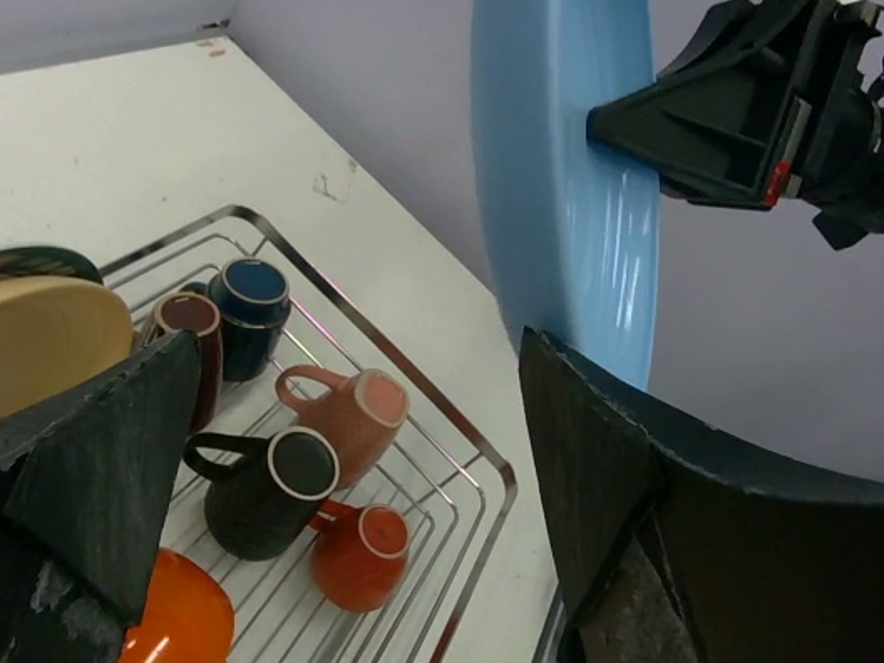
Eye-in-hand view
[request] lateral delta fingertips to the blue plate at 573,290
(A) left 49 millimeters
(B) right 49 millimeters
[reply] B
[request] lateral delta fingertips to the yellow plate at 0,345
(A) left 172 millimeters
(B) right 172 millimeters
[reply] A
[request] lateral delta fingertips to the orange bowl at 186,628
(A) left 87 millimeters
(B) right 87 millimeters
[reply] A
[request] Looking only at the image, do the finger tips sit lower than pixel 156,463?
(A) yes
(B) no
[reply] B
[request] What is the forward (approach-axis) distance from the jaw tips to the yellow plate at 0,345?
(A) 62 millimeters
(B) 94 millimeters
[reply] B
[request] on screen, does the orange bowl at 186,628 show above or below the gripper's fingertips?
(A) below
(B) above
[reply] A
